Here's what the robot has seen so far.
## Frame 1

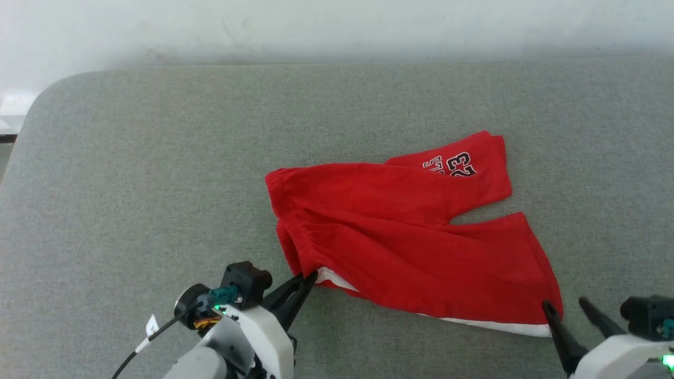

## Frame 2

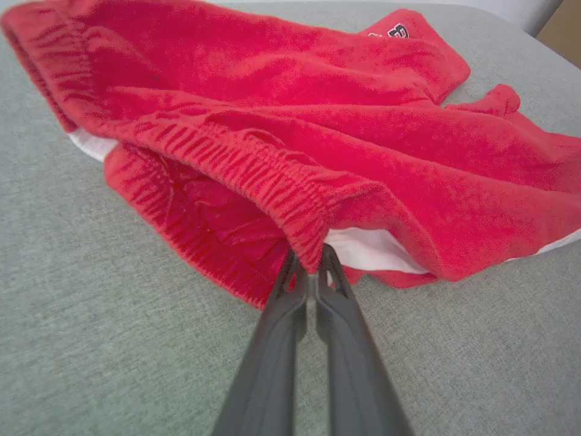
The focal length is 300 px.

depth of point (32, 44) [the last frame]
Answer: 110mm
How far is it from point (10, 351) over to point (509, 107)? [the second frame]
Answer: 343mm
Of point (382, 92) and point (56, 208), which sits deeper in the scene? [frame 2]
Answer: point (382, 92)
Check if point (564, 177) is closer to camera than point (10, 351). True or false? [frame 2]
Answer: false
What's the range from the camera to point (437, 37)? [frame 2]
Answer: 259mm
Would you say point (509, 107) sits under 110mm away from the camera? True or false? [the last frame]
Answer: false
